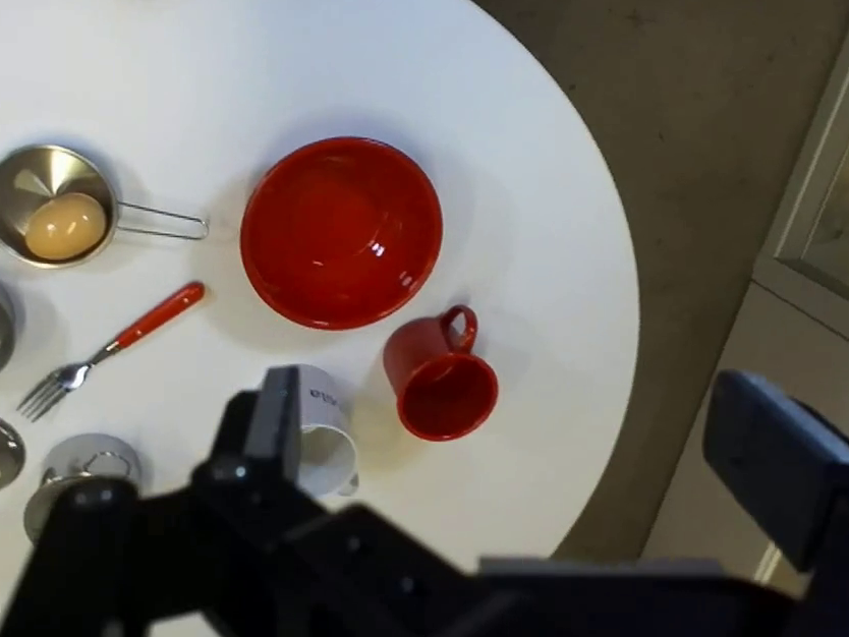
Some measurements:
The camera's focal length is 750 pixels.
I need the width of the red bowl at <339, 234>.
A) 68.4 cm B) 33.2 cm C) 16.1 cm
C) 16.1 cm

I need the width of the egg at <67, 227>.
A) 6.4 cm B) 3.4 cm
A) 6.4 cm

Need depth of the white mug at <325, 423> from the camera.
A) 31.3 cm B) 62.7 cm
B) 62.7 cm

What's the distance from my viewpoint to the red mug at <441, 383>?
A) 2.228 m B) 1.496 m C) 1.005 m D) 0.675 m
D) 0.675 m

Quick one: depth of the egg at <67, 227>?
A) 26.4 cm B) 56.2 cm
B) 56.2 cm

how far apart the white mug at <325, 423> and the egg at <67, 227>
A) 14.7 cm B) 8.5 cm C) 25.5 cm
C) 25.5 cm

